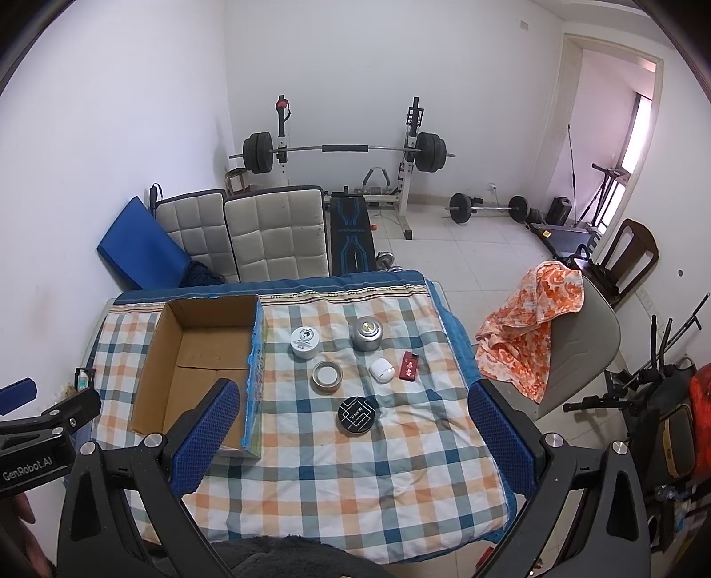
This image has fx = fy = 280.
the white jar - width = 6.7 cm
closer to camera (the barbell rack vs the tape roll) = the tape roll
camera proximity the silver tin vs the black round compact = the black round compact
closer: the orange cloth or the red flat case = the red flat case
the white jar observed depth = 59.9 cm
